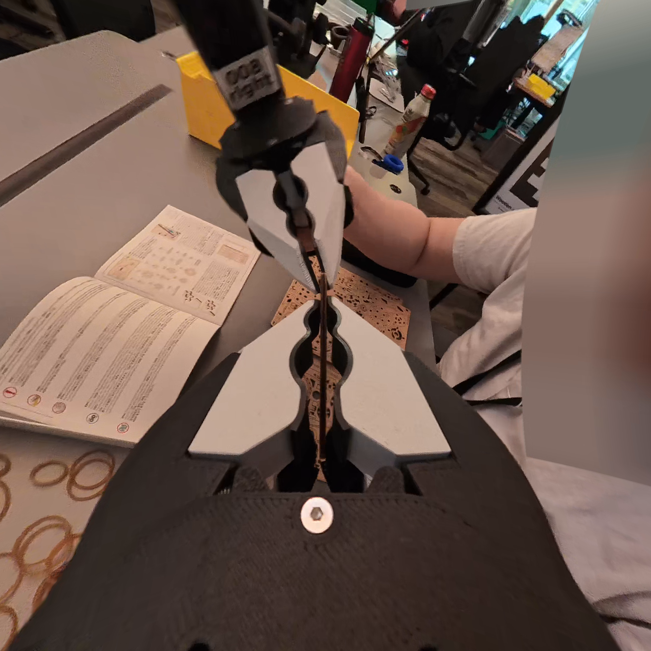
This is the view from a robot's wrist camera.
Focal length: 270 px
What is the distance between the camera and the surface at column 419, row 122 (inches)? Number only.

31.0

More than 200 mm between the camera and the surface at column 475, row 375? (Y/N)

Y

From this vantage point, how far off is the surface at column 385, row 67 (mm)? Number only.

1160

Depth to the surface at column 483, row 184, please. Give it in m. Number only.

3.194

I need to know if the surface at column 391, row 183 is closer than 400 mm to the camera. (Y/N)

N

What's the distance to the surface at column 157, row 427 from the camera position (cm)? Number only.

7.1

